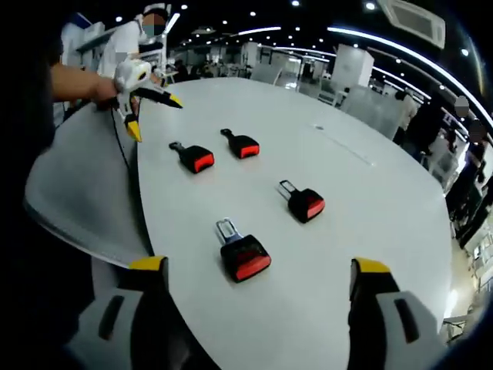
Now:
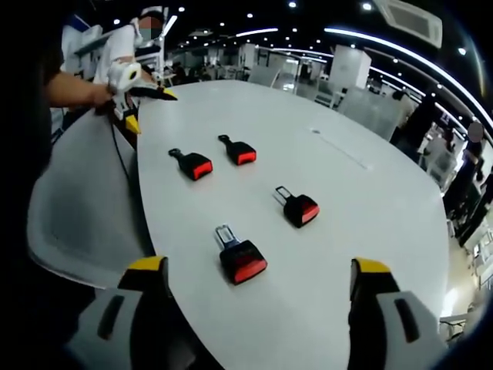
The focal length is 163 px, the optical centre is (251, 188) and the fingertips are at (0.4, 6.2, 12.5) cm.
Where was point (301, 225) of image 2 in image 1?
[306, 220]
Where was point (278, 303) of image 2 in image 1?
[282, 302]
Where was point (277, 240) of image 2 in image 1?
[281, 236]
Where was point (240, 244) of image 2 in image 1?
[242, 239]
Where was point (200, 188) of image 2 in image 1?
[201, 181]
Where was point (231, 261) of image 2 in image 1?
[233, 257]
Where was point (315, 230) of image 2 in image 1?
[320, 226]
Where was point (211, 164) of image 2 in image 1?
[213, 157]
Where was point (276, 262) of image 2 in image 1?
[279, 257]
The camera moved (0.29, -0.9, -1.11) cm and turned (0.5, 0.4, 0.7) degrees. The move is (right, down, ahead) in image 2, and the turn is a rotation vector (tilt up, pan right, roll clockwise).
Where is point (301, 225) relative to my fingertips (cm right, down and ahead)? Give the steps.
In image 1: (306, 220)
Lens distortion: small
With the camera's turn undone = (306, 220) rotated by (-0.5, -0.4, -0.7) degrees = (305, 221)
Parallax in x = 305 - 301 = 4 px, too small to triangulate
Depth ≈ 25.1 cm
Right of the camera ≈ 8.1 cm
Down from the camera ≈ 5.9 cm
Offset = (right, down, depth) - fingertips = (8.1, 5.9, 25.1) - (0.4, 6.2, 12.5) = (7.7, -0.3, 12.6) cm
Would closing now pinch that exact spot? no
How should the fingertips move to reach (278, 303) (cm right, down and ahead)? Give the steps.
In image 1: (282, 302)
Lens distortion: too large to triangulate
Depth ≈ 16.6 cm
Right of the camera ≈ 3.4 cm
Down from the camera ≈ 14.4 cm
Offset = (right, down, depth) - fingertips = (3.4, 14.4, 16.6) - (0.4, 6.2, 12.5) = (3.0, 8.2, 4.1) cm
Would closing now pinch that exact spot? no
